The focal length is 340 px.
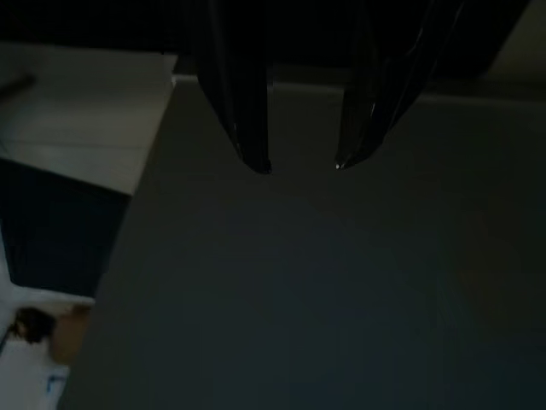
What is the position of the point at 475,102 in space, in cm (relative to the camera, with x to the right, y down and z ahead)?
(49.2, -26.2, 82.0)

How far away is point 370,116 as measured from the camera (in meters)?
0.083

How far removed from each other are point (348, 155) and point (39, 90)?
3.469 ft

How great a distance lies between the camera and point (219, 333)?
39.4 cm

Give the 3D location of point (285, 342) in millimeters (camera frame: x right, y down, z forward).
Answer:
(15, 153, 394)

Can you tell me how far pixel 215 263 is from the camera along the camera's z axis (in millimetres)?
452

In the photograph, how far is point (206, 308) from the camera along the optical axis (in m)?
0.412

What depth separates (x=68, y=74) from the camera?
861 millimetres

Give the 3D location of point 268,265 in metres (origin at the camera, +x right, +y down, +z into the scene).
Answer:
(-0.006, 0.073, 0.457)

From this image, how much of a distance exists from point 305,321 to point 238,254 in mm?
125

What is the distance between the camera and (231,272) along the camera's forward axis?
44.5 centimetres

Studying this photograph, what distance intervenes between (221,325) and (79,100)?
31.78 inches

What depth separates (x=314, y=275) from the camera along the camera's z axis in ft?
1.487

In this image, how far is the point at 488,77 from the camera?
2.862 ft

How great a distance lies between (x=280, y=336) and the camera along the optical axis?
1.304ft

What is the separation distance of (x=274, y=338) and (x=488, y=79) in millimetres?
884

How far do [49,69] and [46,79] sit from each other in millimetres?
29

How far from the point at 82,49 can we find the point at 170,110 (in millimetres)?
352
